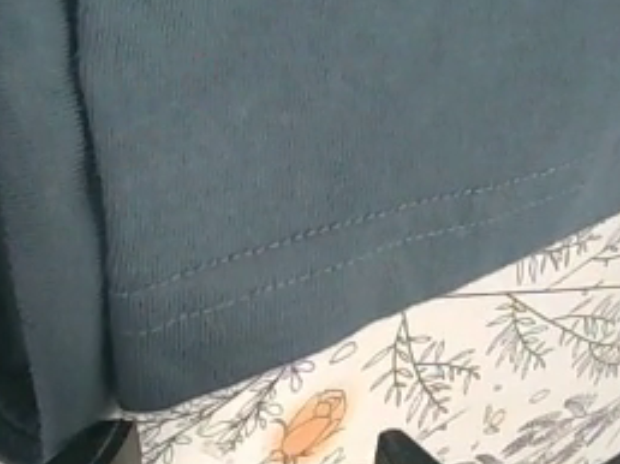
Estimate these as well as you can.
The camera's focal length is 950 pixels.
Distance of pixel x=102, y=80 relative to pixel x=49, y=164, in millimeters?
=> About 12 mm
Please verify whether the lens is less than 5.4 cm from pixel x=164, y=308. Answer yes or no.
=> No
